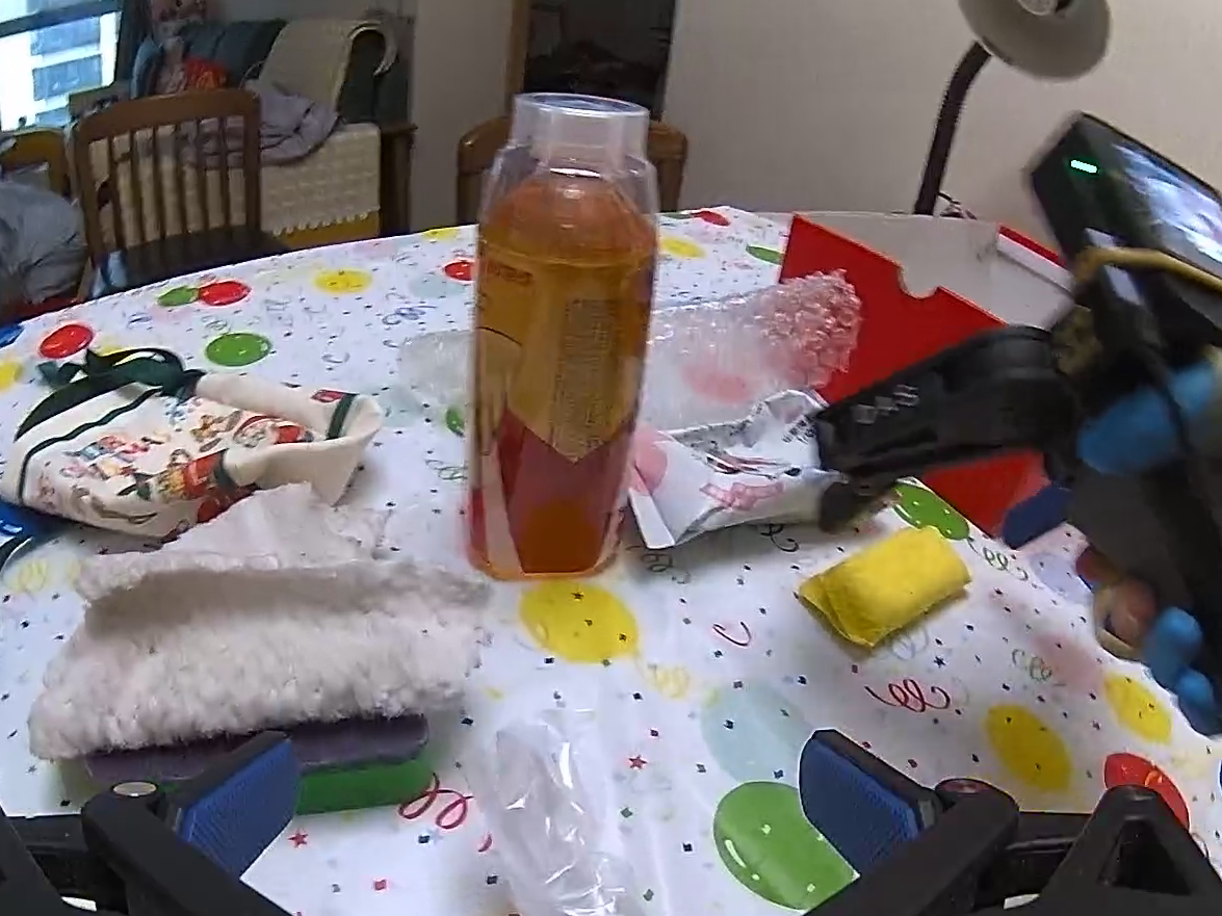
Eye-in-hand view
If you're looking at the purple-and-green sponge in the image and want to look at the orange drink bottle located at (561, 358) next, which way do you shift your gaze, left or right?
Right
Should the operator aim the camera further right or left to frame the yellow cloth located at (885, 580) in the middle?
Right
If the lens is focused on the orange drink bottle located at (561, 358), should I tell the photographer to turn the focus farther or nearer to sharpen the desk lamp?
Farther
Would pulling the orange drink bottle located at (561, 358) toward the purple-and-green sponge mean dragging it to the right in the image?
No
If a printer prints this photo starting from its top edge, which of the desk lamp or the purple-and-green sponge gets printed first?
The desk lamp
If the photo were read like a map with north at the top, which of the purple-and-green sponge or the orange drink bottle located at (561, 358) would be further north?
The orange drink bottle
